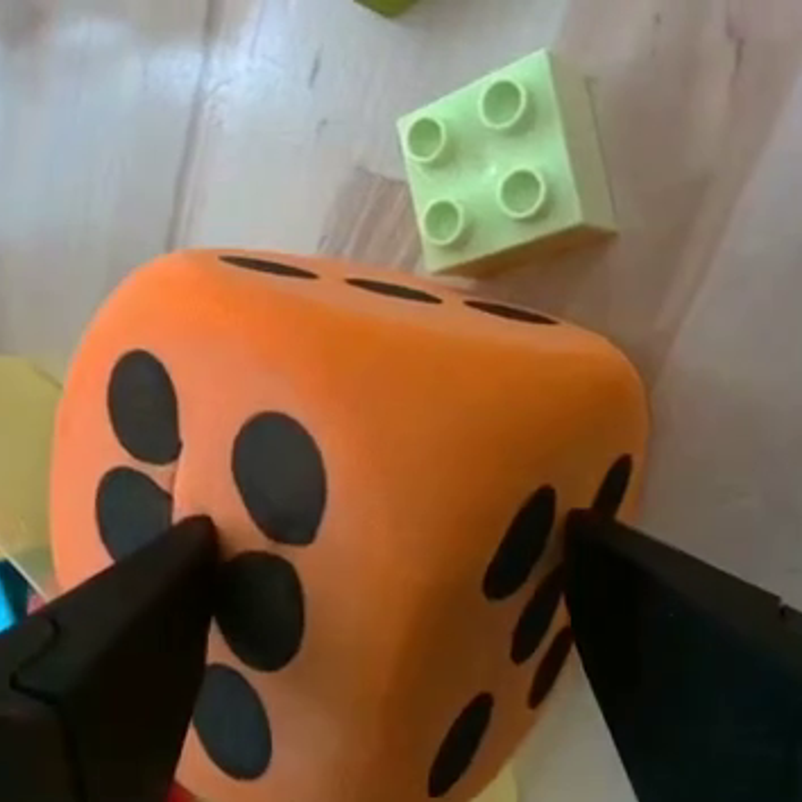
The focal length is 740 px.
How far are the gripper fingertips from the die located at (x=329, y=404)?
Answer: 3.2 cm
